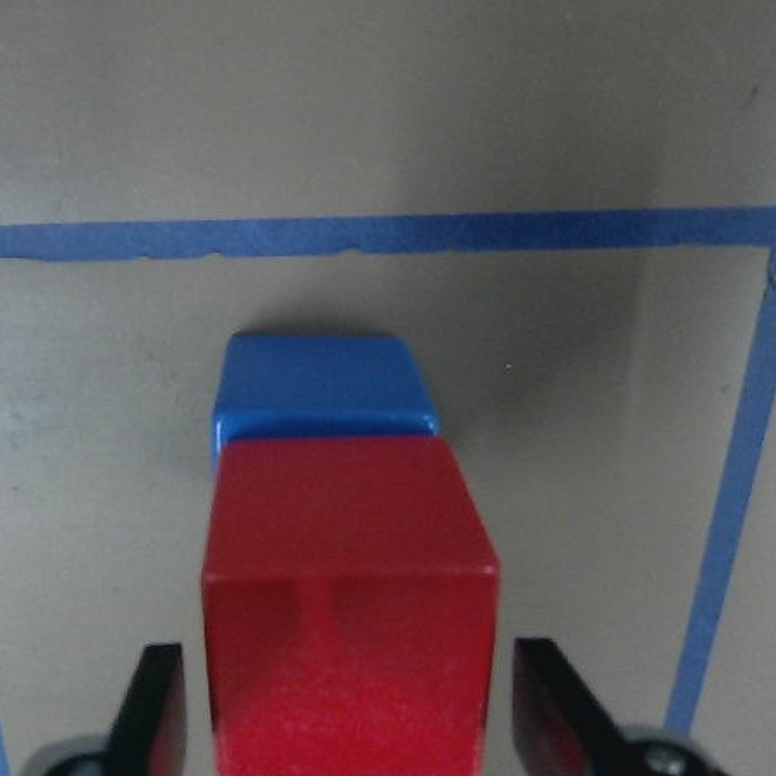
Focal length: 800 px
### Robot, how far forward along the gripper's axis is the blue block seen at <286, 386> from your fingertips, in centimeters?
3.2

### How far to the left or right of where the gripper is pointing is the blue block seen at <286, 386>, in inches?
left: 0.5

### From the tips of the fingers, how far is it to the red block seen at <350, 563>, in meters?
0.041

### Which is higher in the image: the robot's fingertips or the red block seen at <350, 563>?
the red block seen at <350, 563>

